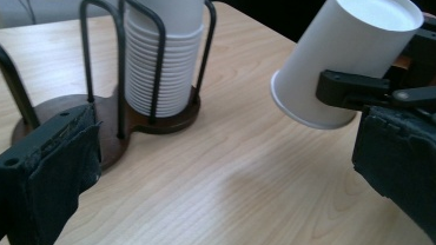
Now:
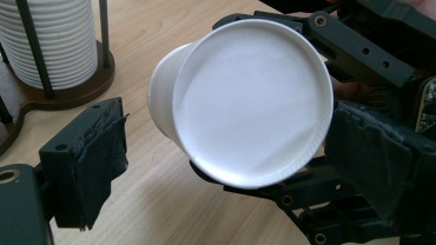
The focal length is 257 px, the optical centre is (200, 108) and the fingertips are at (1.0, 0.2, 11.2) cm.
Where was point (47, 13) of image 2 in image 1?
[172, 58]
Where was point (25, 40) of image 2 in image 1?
[151, 76]
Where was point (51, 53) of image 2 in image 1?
[164, 88]
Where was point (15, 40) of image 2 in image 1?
[142, 76]
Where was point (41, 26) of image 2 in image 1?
[165, 67]
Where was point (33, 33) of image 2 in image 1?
[159, 72]
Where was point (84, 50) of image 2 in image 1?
[185, 87]
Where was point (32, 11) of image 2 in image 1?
[164, 56]
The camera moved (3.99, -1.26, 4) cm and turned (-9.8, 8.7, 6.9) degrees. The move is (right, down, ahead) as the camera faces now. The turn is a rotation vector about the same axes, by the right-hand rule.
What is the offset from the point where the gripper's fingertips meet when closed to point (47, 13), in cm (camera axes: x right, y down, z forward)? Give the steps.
Same point in image 1: (172, 58)
Lens distortion: small
With the camera's turn undone = (172, 58) rotated by (9.8, -8.7, -6.9) degrees = (120, 15)
Disparity in x = 120 - 47 = 73 px
Pixels from centre = 120 - 200 = -80 px
Depth = (focal length * move right - pixels from centre * move ahead) / disparity = (257 * 3.99 - (-80) * 4) / 73 = (1025.43 - (-320)) / 73 = 1345.43 / 73 = 18.4 cm
Right of the camera = (x - centre x) * depth / focal length = (47 - 200) * 18.4 / 257 = -11.0 cm
Down from the camera = (y - centre y) * depth / focal length = (13 - 108) * 18.4 / 257 = -6.8 cm
Offset = (right, down, depth) - fingertips = (-11.0, -6.8, 18.4) - (1.0, 0.2, 11.2) = (-12.0, -7.0, 7.2) cm
Between the fingers? no
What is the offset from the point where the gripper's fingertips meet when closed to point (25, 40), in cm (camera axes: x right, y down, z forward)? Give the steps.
Same point in image 1: (151, 76)
Lens distortion: small
With the camera's turn undone = (151, 76) rotated by (9.8, -8.7, -6.9) degrees = (100, 37)
Disparity in x = 100 - 25 = 75 px
Pixels from centre = 100 - 200 = -100 px
Depth = (focal length * move right - pixels from centre * move ahead) / disparity = (257 * 3.99 - (-100) * 4) / 75 = (1025.43 - (-400)) / 75 = 1425.43 / 75 = 19.0 cm
Right of the camera ~ -13.1 cm
Down from the camera ~ -5.1 cm
Offset = (right, down, depth) - fingertips = (-13.1, -5.1, 19.0) - (1.0, 0.2, 11.2) = (-14.1, -5.3, 7.8) cm
Between the fingers? no
